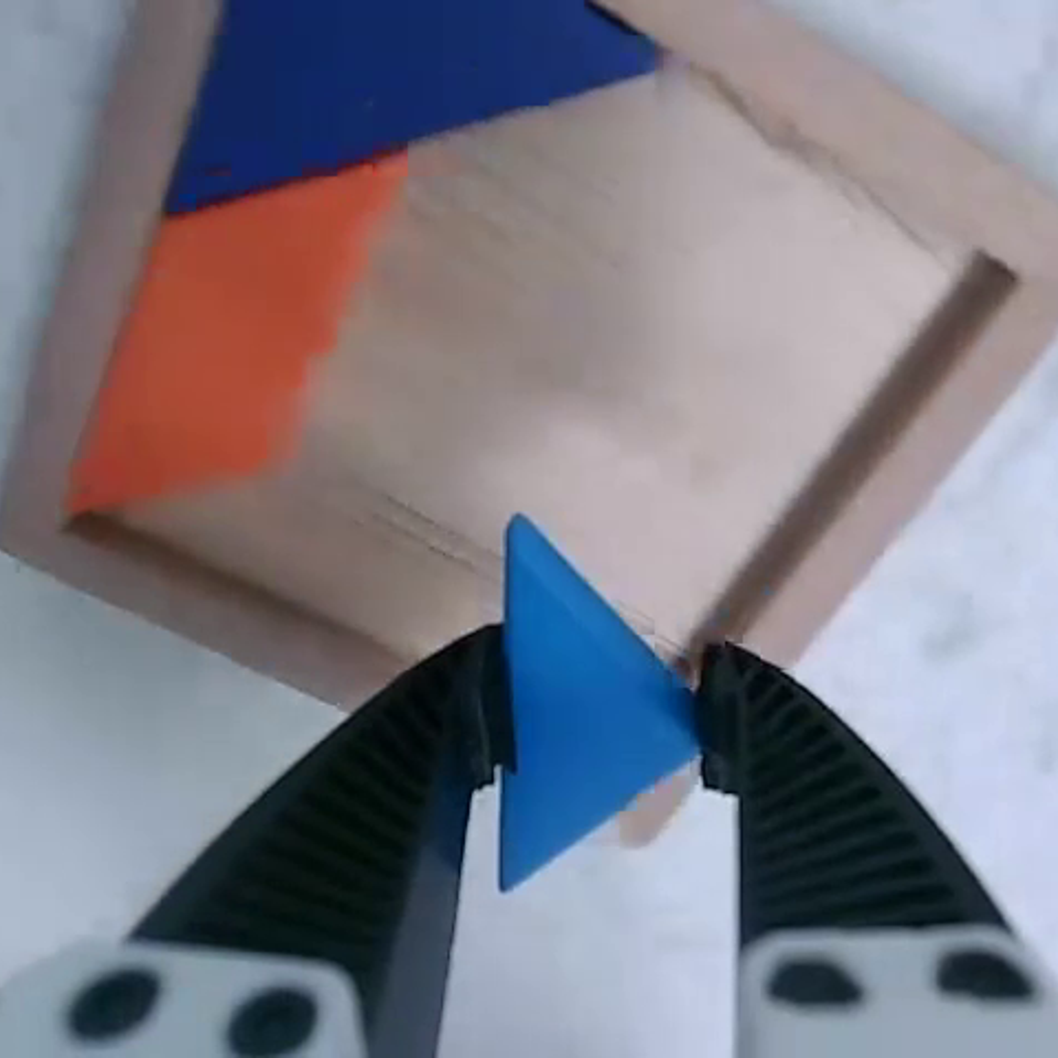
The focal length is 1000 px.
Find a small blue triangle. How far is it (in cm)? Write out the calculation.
Location: (607, 728)
Endpoints: (511, 704), (690, 707)
Apparent size = √((690 − 511)² + (707 − 704)²) = 179 px
Physical size ≈ 2.1 cm
Distance from the camera = focal length × physical size / apparent size = 1000 × 2.1 / 179 = 11.7 cm
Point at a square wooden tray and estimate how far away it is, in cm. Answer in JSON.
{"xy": [695, 314], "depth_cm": 14.3}
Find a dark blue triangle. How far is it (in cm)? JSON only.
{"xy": [316, 87], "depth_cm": 12.9}
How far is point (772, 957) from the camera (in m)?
0.08
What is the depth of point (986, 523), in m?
0.16
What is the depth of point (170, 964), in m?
0.08
